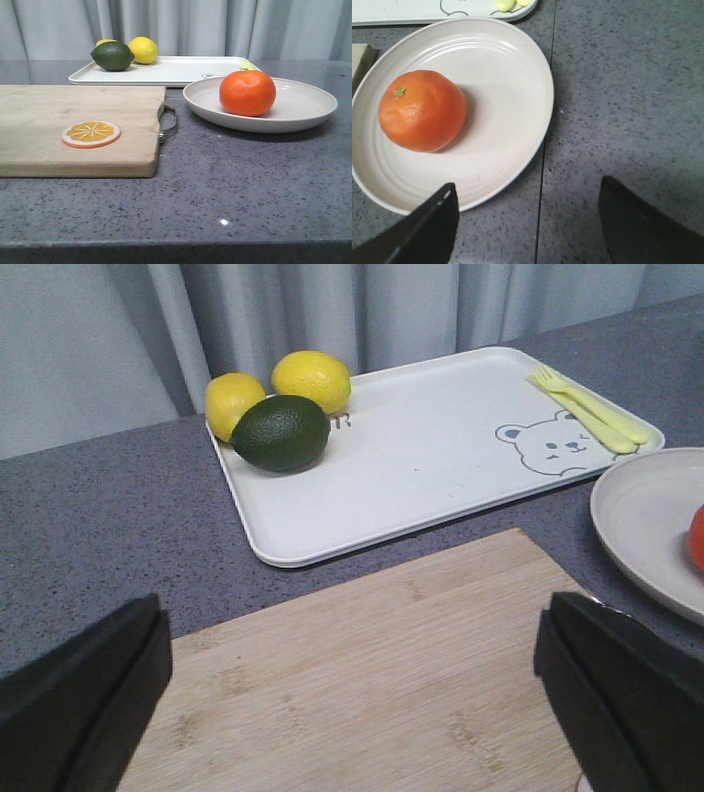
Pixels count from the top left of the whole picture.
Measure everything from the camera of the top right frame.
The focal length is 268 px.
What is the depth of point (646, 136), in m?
0.22
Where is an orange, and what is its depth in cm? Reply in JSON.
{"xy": [421, 110], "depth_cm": 21.0}
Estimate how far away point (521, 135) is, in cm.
23.8
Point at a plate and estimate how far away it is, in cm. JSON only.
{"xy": [501, 98], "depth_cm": 26.3}
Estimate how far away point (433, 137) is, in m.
0.22
